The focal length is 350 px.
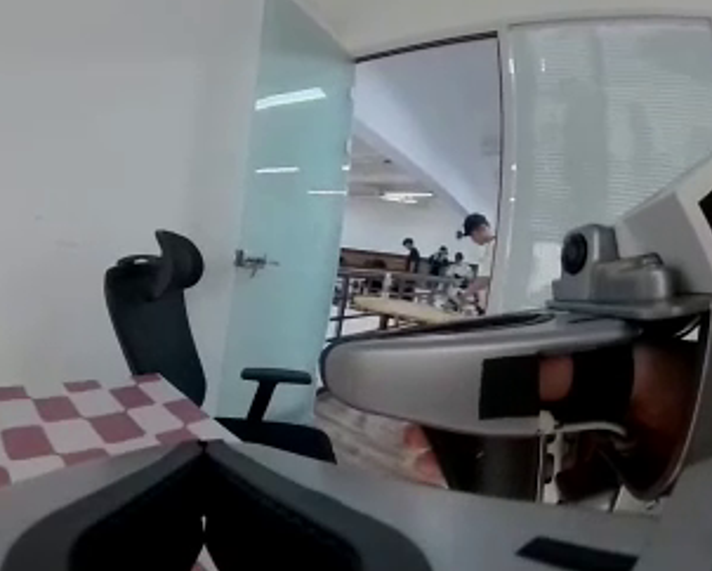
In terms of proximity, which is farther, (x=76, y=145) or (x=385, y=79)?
(x=385, y=79)

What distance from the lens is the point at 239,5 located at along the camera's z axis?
1337 millimetres

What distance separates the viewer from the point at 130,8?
0.896 meters

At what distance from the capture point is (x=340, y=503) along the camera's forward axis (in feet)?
0.252

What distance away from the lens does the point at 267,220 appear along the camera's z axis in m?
1.622

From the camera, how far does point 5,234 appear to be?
2.265 feet

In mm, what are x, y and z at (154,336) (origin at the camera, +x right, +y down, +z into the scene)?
(-467, 130, 753)

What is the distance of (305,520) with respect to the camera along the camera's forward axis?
70mm

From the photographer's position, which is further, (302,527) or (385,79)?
(385,79)

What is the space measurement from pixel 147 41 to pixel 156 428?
132.0 centimetres

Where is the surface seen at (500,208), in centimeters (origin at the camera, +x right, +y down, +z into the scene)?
(71.8, -35.8, 183.0)

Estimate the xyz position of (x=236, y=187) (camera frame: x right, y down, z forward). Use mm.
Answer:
(-508, -444, 1505)

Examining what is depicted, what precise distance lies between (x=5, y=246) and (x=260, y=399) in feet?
3.319

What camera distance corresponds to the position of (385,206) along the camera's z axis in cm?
380.9

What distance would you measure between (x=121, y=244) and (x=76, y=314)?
305mm

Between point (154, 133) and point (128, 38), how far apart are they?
37.1 cm

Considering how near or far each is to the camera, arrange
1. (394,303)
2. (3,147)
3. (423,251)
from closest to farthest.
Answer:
(3,147) → (394,303) → (423,251)

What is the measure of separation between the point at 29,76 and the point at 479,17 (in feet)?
7.158

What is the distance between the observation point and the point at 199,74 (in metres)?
1.217

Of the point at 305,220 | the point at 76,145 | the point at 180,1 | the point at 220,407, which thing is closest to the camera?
the point at 76,145

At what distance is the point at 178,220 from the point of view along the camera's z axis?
49.51 inches

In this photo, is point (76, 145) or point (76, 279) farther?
point (76, 279)

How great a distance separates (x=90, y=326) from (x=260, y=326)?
0.830m
